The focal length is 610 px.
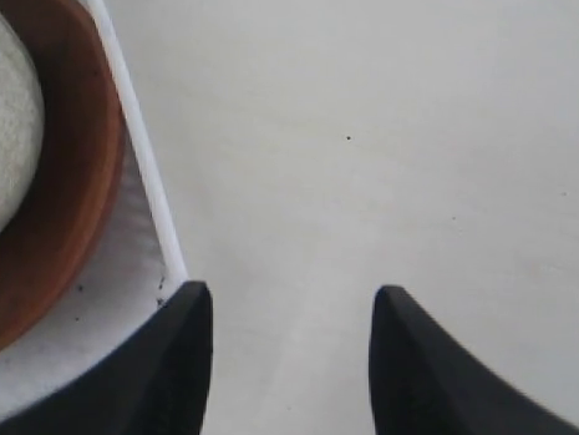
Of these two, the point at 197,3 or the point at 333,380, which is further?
the point at 197,3

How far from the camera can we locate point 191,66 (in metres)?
0.28

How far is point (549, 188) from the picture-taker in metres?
0.27

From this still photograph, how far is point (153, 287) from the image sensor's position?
0.827 feet

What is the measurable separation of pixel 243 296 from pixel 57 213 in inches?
3.32

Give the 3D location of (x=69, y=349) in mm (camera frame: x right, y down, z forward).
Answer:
(-87, 52, 247)

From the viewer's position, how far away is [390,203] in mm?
265

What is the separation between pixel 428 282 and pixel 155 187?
132mm

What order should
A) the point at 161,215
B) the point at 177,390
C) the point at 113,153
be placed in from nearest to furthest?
the point at 177,390, the point at 161,215, the point at 113,153

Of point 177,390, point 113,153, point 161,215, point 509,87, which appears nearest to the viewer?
point 177,390

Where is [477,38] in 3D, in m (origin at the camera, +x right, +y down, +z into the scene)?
(0.087, -0.083, 0.282)

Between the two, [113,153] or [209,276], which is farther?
[209,276]

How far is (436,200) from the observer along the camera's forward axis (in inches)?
10.46

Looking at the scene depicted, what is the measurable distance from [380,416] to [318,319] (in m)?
0.14

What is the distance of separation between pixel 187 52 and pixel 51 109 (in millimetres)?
85

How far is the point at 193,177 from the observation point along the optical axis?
266 mm

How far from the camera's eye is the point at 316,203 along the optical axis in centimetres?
26.4

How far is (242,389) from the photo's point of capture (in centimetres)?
24.8

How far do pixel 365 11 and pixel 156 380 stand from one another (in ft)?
0.79

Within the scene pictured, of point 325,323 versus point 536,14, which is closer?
point 325,323

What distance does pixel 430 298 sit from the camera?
10.12 inches

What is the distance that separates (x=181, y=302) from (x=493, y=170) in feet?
0.65

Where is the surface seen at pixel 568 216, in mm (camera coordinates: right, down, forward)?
(118, -1, 265)
